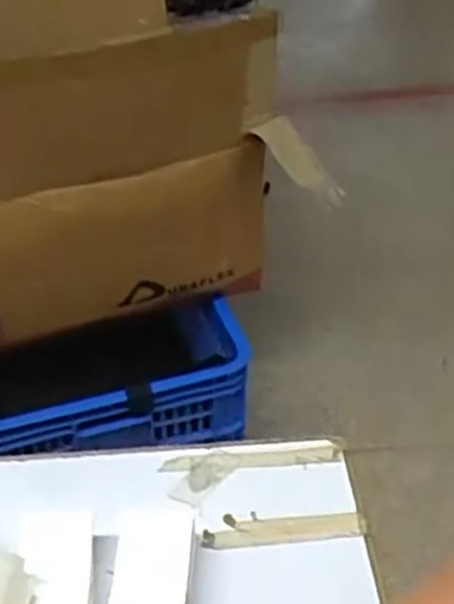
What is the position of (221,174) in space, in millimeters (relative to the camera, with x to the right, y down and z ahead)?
(-8, -157, 1064)

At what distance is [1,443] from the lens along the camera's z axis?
103.8 cm

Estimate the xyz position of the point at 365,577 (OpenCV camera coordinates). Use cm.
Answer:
(6.3, 12.5, 37.7)

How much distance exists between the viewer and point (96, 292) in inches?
42.26

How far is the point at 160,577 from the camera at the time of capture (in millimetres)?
366

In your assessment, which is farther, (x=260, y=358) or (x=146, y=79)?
(x=260, y=358)

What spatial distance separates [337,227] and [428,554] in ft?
2.77

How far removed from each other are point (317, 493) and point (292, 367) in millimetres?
1045

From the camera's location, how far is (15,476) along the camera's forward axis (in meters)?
0.40

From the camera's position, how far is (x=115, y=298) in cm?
110.7

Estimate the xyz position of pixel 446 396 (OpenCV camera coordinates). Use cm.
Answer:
(38.9, 17.0, 151.7)

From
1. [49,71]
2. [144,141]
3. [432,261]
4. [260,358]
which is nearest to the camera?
[49,71]

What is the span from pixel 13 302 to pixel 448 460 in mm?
766

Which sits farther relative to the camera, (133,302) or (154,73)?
(133,302)

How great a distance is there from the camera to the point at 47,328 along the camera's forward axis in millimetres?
1086

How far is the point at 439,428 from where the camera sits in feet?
4.71

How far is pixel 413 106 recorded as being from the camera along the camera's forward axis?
7.051 ft

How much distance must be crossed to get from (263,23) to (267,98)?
0.433 feet

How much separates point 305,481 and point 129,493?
8.7 cm

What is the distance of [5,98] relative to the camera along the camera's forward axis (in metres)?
0.91

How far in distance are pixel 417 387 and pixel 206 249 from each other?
1.851 feet

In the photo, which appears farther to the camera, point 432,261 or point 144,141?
point 432,261

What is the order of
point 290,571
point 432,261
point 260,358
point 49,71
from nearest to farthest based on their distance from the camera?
point 290,571
point 49,71
point 260,358
point 432,261
